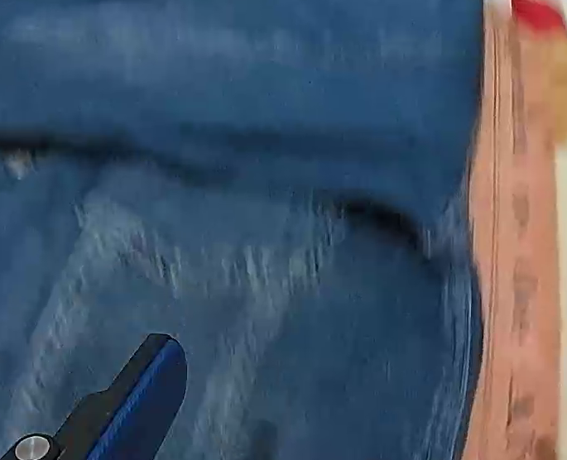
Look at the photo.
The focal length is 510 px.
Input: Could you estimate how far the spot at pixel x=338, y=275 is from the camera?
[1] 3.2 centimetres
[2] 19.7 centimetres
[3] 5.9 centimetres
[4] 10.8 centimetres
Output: 2
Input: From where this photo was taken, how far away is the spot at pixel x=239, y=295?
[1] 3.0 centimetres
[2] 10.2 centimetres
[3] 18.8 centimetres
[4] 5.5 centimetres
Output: 3
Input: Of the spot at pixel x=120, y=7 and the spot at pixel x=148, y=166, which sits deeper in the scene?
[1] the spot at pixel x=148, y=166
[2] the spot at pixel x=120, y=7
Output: 2
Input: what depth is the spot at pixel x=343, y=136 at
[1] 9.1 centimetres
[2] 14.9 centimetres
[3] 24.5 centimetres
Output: 3
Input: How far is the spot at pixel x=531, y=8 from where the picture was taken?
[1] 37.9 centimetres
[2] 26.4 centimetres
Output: 1
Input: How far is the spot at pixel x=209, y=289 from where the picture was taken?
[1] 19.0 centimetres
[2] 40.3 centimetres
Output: 1
